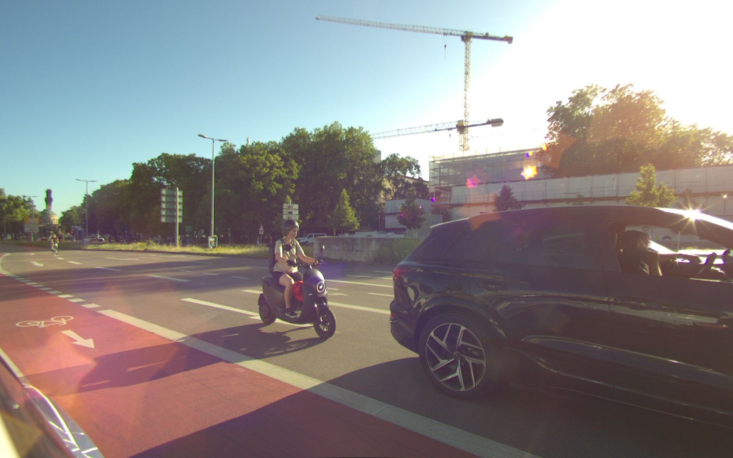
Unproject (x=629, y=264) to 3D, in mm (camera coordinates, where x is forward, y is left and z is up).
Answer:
(2712, -1914, -254)

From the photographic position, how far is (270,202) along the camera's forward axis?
230 ft

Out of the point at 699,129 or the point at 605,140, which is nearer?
the point at 605,140

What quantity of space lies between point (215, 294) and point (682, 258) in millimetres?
8958

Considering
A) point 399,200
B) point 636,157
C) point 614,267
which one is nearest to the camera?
point 614,267

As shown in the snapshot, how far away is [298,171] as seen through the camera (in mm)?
69675

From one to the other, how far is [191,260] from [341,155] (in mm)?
59759

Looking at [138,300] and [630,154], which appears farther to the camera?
[630,154]

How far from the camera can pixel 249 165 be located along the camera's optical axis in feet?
202

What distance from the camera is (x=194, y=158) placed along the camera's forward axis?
7796 centimetres

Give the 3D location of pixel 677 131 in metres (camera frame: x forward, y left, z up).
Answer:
(45.55, -37.93, 11.14)

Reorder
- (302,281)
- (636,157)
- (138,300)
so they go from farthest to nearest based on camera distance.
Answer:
(636,157) → (138,300) → (302,281)

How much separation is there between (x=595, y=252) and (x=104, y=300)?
390 inches

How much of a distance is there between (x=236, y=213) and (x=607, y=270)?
61884mm

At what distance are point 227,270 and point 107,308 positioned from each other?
7705 mm

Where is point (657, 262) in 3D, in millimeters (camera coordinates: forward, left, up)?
(3242, -2529, -284)

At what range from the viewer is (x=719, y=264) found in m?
3.39

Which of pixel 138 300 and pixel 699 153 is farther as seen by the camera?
pixel 699 153

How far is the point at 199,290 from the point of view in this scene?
33.1 ft

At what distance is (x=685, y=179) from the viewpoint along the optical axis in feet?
126

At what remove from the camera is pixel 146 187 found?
79474 mm

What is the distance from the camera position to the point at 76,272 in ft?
51.8

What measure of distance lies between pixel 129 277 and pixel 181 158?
68.3 m
